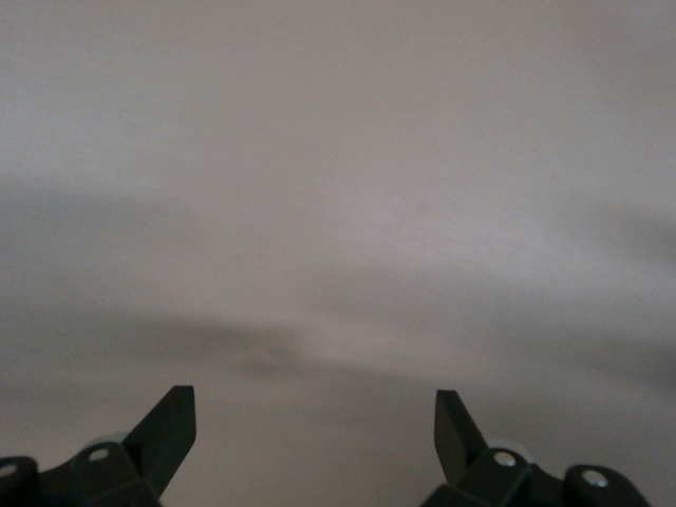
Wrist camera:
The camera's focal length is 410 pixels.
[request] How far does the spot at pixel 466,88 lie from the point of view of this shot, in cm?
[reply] 25.4
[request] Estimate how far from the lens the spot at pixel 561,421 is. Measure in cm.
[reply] 28.6
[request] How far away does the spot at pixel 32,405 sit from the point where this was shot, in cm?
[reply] 22.4
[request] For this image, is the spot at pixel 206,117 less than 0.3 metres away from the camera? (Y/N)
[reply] Y
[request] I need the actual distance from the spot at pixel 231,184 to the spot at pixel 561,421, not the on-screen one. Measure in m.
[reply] 0.274
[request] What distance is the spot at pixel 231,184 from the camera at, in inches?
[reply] 9.2
